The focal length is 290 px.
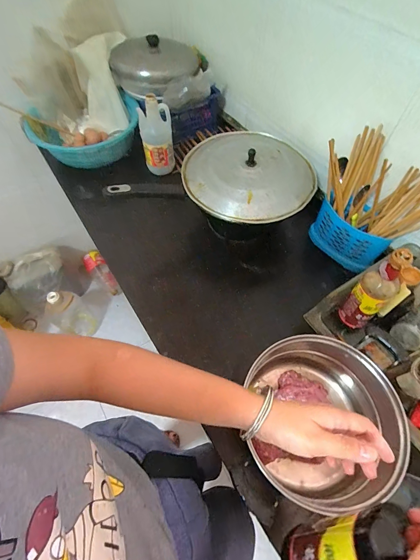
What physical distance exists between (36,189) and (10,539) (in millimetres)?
1385

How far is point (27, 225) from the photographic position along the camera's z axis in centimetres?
134.1

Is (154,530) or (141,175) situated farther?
(141,175)

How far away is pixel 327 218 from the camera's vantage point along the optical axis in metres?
0.705

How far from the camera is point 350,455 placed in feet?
0.882

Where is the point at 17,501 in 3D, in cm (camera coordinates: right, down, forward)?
(-12.4, 14.3, 18.8)

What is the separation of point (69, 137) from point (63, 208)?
0.470 meters

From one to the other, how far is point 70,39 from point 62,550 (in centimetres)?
138.7

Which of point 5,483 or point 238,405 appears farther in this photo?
point 238,405

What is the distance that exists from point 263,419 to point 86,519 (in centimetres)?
17.3

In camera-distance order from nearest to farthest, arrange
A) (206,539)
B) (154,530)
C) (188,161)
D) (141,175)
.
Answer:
(154,530)
(206,539)
(188,161)
(141,175)

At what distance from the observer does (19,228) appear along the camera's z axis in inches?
53.41

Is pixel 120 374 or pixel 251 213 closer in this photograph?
pixel 120 374

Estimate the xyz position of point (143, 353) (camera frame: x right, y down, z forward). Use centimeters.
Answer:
(-7.9, 8.8, 34.8)

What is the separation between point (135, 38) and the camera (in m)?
0.870

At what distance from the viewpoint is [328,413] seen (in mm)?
296

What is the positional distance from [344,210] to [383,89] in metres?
0.455

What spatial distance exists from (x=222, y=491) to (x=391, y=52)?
3.905 ft

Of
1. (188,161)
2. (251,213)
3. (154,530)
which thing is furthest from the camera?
(188,161)

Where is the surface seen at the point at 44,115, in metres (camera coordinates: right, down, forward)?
(-0.558, -0.555, 0.978)

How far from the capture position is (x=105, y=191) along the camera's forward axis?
63.1 centimetres

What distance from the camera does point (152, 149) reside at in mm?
828

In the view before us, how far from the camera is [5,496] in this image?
0.185 metres
